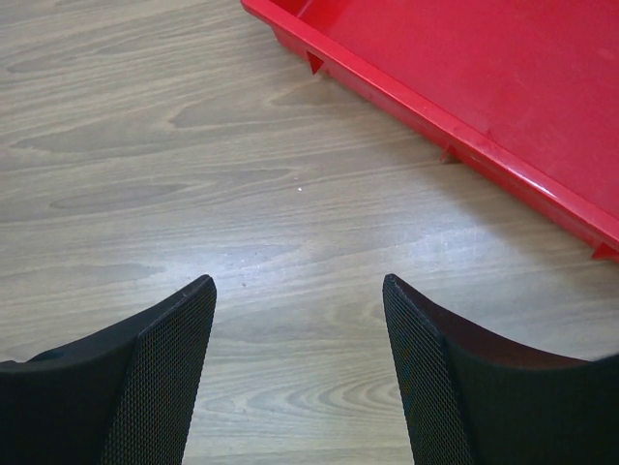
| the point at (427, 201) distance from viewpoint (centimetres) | 34.0 |
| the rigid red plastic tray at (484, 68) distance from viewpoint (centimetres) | 34.5 |
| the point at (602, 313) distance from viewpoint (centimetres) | 30.7 |
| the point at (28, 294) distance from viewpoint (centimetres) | 38.8 |
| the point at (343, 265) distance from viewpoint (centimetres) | 34.4 |
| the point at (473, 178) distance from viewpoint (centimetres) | 33.6 |
